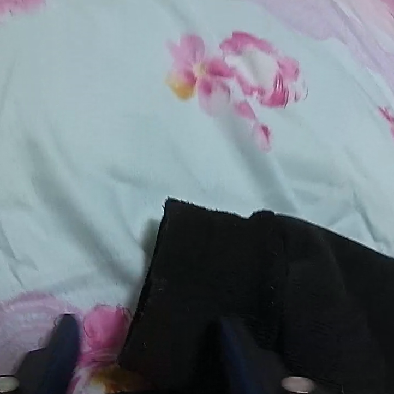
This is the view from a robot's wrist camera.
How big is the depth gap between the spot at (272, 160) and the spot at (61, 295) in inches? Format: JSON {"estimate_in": 2.7}
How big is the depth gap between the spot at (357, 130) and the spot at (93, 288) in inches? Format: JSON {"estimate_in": 3.8}
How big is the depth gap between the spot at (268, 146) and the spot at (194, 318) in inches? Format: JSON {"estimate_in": 3.4}
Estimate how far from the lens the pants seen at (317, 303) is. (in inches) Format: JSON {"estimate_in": 5.1}
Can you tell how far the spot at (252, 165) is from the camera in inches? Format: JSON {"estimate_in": 7.8}
